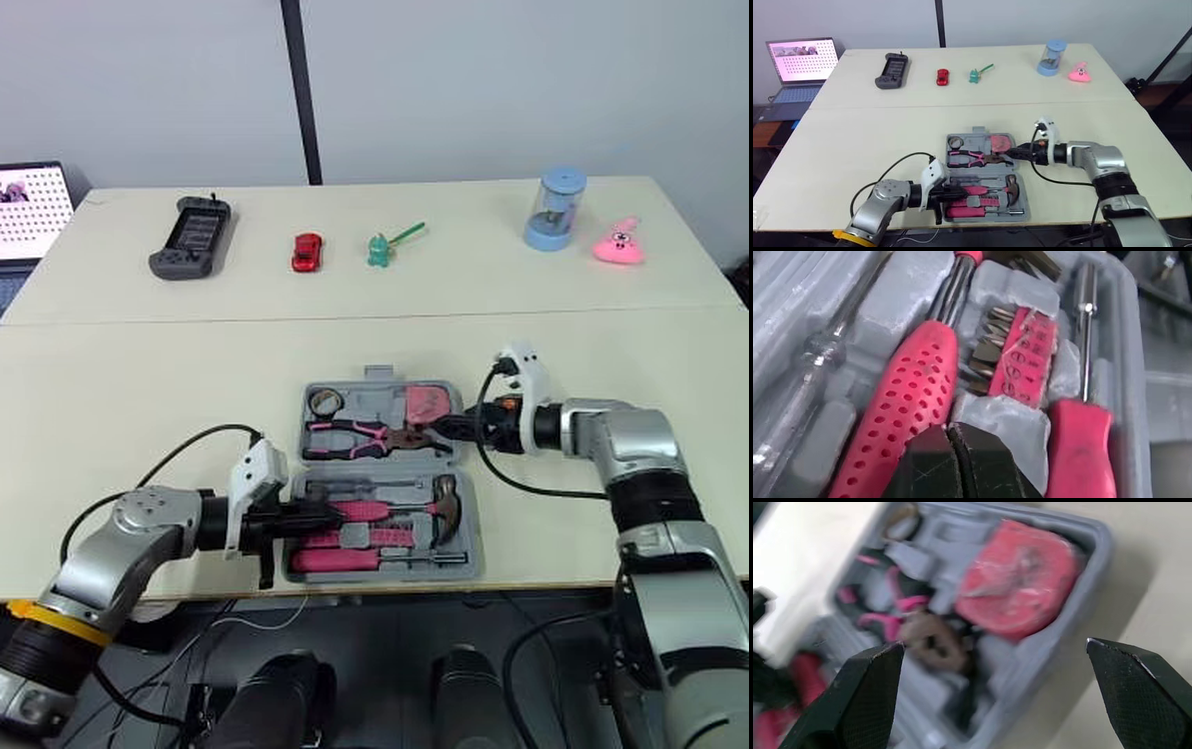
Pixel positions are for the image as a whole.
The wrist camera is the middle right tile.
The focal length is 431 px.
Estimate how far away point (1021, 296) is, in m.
0.174
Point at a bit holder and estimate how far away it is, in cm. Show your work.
Position in the image: (1017, 351)
Edges: (1003, 350), (1050, 364)
Span in pixels = √((1050 − 1003)² + (364 − 350)²) = 49 px
Physical span ≈ 1.7 cm
Depth = focal length × physical span / span in pixels = 431 × 1.7 / 49 = 15.0 cm
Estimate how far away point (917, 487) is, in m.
0.067
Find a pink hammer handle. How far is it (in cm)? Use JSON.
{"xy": [908, 407], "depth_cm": 12.0}
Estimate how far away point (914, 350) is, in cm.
13.5
